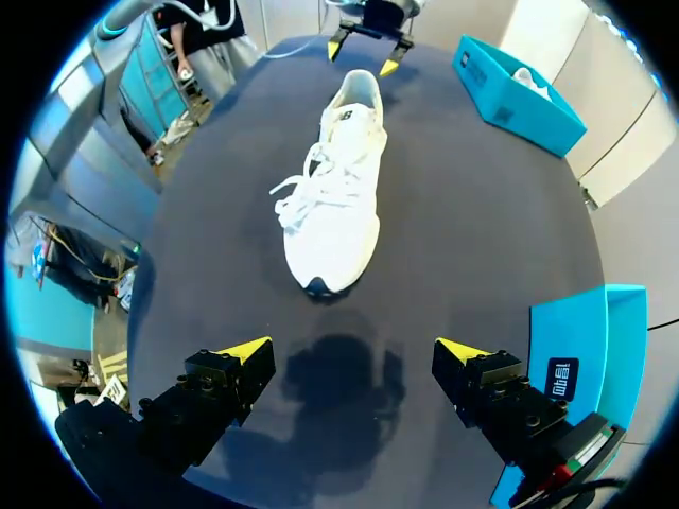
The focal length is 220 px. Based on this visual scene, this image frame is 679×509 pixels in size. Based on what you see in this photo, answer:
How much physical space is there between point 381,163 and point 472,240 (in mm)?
174

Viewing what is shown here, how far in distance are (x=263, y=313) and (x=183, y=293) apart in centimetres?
13.5

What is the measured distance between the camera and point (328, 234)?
0.666 feet

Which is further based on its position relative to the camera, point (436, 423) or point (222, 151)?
point (222, 151)

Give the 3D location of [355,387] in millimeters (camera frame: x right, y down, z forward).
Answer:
(2, 142, 223)

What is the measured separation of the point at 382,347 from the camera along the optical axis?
237mm

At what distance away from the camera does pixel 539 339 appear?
0.762ft

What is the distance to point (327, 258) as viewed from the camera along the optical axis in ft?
0.666

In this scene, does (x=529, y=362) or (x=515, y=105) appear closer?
(x=529, y=362)

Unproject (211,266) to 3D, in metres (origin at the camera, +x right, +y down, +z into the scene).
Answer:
(-0.192, 0.008, 0.258)

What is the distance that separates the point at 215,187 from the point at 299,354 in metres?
0.284

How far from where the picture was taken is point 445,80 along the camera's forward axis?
16.88 inches

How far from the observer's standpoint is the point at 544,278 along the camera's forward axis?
0.876 ft

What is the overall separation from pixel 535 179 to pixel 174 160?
756 mm

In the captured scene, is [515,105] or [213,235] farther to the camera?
[515,105]

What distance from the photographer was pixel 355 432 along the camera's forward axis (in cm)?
20.5

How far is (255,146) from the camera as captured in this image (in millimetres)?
322

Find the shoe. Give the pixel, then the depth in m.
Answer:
(340, 180), 0.200 m
